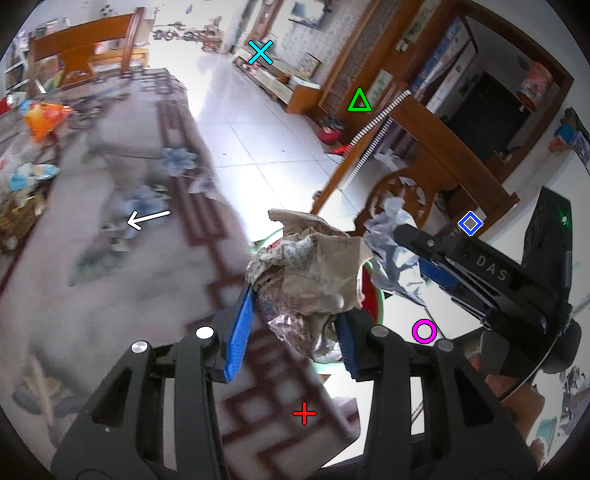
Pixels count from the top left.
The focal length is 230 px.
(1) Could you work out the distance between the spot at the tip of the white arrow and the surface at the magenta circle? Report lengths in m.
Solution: The surface at the magenta circle lies at a distance from the spot at the tip of the white arrow of about 1.63 m.
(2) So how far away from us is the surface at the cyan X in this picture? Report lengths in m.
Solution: From where the picture was taken, the surface at the cyan X is about 2.66 m away.
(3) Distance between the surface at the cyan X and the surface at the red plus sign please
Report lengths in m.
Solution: Measured point to point, the surface at the cyan X and the surface at the red plus sign are 3.87 m apart.
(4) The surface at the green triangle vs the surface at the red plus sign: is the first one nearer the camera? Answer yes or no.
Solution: no
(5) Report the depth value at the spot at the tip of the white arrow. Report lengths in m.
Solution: The distance between the lens and the spot at the tip of the white arrow is 0.20 m.
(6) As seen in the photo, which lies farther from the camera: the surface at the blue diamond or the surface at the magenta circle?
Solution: Looking at the surface at the blue diamond and the surface at the magenta circle, the one further back is the surface at the blue diamond.
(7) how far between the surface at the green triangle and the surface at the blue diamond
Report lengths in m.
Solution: The Euclidean distance from the surface at the green triangle to the surface at the blue diamond measures 1.61 m.
